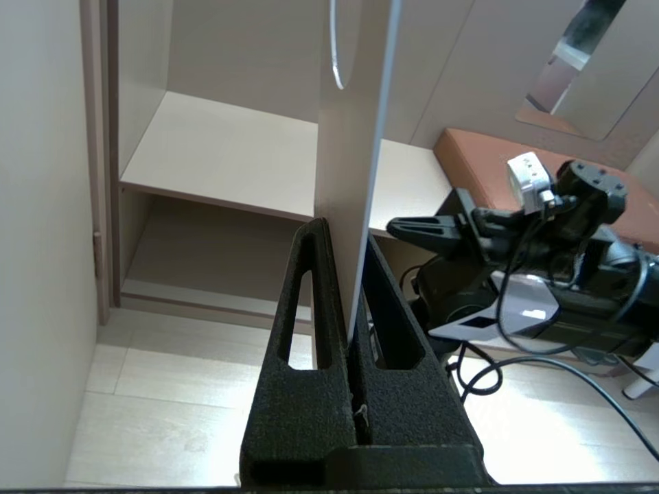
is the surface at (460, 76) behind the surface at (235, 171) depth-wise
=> Yes
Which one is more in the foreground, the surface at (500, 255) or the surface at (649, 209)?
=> The surface at (500, 255)
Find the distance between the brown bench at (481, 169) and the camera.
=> 115.7 cm
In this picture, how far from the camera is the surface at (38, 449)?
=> 62.3 cm
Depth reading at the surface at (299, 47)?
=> 110.8 cm
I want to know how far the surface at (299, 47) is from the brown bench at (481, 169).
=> 54.3 cm
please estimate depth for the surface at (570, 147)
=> 138.1 cm
